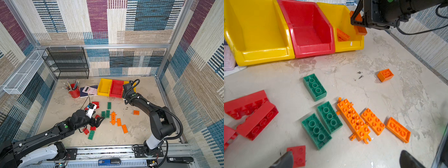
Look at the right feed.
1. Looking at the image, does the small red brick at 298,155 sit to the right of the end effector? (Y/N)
N
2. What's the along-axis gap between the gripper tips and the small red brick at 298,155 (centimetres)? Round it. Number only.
6
